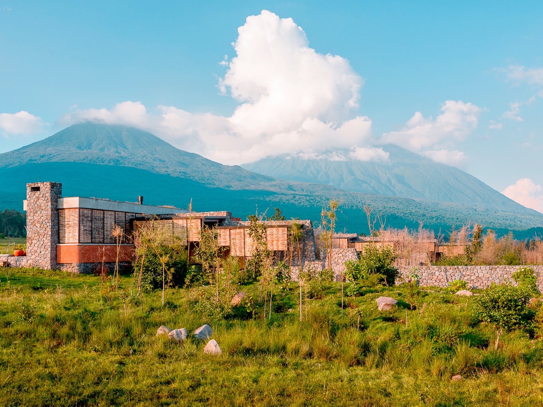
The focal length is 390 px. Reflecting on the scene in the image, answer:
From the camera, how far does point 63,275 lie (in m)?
17.1

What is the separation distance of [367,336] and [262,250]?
13.0ft

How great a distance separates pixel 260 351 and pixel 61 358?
342 centimetres

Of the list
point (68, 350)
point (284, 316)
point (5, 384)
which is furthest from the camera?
point (284, 316)

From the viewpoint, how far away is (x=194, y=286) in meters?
11.8

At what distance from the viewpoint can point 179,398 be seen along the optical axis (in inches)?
210

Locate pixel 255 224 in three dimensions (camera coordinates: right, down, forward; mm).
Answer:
(-434, 581, 10617)

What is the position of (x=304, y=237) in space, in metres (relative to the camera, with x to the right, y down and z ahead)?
(1.53, 1.59, 18.10)

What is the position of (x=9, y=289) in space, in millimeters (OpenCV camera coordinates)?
(-8010, 2655, 11978)

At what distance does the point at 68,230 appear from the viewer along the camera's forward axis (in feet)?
59.9

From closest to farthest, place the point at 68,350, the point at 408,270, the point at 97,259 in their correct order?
the point at 68,350 < the point at 408,270 < the point at 97,259

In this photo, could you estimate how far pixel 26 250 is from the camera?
1910 centimetres

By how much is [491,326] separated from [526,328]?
64 centimetres

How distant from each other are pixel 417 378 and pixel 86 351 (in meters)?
5.76

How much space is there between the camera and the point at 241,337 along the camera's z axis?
24.2 feet

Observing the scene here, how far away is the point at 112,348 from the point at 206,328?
177cm

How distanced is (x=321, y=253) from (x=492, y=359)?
14313mm

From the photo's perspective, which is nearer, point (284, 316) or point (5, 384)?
point (5, 384)

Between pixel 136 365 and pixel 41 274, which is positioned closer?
pixel 136 365

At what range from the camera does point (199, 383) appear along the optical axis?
5803 mm

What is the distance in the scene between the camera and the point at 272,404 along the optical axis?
522 cm

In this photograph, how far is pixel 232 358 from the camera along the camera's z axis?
674cm

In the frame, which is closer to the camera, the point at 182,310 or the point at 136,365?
the point at 136,365
